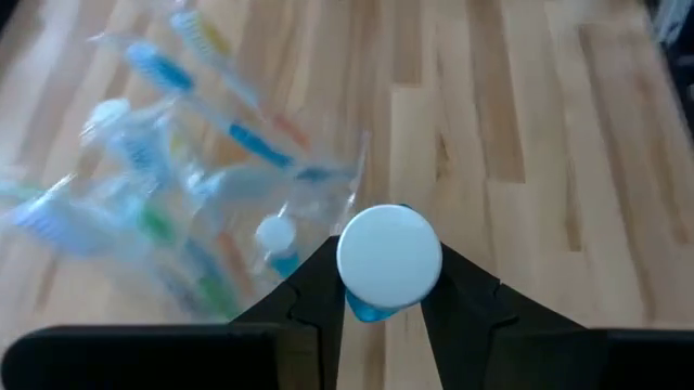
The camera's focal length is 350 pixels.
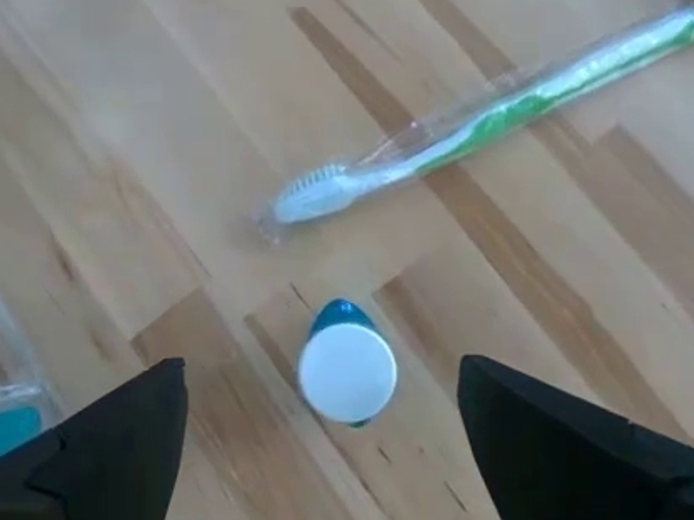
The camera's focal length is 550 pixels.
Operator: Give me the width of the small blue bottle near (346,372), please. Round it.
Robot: 1 inch.
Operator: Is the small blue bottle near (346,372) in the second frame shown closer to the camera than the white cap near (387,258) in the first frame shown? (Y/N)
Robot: N.
